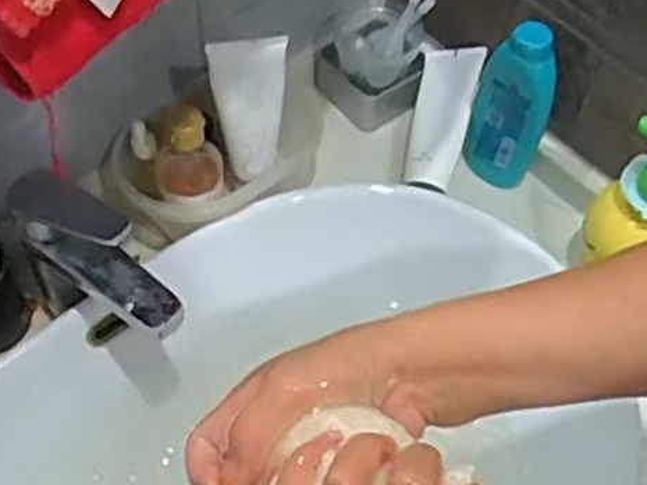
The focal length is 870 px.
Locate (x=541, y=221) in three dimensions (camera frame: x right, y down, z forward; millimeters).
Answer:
(199, -19, 801)

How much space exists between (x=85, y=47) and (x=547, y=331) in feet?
0.906

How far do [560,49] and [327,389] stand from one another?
43.6cm

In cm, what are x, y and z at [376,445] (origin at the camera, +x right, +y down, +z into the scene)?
(2.2, 8.6, 36.6)

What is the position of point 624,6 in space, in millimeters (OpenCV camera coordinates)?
(222, -175, 656)

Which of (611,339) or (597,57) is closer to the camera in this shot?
(611,339)

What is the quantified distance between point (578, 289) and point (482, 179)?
427 mm

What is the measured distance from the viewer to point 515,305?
1.338 ft

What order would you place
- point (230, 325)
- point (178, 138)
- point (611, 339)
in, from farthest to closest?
point (230, 325)
point (178, 138)
point (611, 339)

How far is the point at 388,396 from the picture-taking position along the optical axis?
1.341 feet

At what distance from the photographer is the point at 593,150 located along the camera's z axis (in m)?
0.759

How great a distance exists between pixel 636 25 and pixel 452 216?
0.196 metres

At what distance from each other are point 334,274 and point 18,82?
343 millimetres

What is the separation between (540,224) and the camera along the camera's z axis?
80.2 cm

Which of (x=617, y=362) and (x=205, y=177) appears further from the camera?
(x=205, y=177)

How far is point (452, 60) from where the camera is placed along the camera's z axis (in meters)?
0.819

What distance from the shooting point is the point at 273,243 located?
0.718 metres

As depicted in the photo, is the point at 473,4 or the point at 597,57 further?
the point at 473,4

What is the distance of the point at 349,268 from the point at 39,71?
34.3cm

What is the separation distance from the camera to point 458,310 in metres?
0.412

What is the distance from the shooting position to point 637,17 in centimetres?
65.4

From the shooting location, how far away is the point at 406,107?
857 mm

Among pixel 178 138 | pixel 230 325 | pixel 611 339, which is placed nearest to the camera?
pixel 611 339
